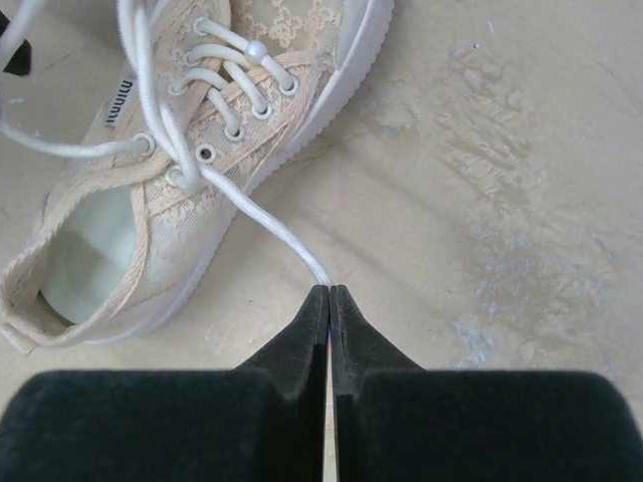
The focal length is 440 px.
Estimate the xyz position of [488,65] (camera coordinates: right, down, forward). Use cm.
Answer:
(9.4, -9.8, 24.2)

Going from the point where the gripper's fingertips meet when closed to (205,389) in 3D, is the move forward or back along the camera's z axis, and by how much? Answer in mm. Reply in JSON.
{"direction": "back", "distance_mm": 116}

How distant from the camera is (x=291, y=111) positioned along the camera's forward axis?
19.7 centimetres

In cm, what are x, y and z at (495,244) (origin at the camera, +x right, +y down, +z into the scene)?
(10.2, 0.2, 25.3)

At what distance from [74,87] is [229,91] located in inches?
4.45

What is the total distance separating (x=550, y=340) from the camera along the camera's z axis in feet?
0.85

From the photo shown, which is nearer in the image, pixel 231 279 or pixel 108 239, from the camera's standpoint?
pixel 108 239

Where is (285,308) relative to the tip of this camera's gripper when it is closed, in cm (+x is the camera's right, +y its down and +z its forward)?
(-2.3, 2.2, 10.9)

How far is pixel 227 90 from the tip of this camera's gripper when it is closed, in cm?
10.2

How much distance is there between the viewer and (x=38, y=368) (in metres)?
0.26

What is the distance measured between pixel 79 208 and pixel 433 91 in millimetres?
188

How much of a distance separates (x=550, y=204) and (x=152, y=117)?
0.707 ft

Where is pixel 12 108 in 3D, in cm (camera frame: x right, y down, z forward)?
(-17.2, -7.4, 24.7)

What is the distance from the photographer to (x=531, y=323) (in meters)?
0.26

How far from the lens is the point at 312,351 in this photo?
8.8 centimetres

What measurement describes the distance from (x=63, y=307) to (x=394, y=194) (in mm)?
181

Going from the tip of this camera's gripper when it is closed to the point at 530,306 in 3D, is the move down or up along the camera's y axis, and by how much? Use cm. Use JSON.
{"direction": "down", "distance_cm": 2.2}

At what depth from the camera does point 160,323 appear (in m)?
0.25

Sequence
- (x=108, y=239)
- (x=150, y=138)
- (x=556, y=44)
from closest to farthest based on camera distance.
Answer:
1. (x=150, y=138)
2. (x=108, y=239)
3. (x=556, y=44)

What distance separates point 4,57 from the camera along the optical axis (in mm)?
167

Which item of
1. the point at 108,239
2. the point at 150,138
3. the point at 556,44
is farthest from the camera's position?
the point at 556,44

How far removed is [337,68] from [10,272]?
0.528 ft

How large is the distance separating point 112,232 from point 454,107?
192mm

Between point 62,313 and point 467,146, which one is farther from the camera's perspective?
point 467,146

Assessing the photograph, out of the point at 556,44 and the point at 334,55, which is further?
the point at 556,44

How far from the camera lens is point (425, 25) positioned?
240 millimetres

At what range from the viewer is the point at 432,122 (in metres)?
0.25
